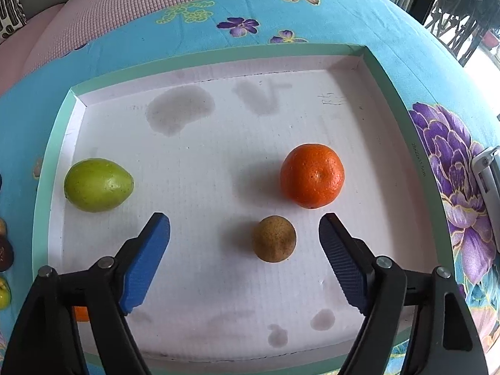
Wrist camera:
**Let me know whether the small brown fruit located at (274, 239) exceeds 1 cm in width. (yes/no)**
Yes

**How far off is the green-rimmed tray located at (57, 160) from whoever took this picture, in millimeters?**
That's 156 mm.

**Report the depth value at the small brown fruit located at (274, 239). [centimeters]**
Maybe 12 cm.

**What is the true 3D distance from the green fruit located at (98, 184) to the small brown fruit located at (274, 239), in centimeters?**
Around 11 cm, point to point.

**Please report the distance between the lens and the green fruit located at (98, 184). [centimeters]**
It's roughly 13 cm from the lens.

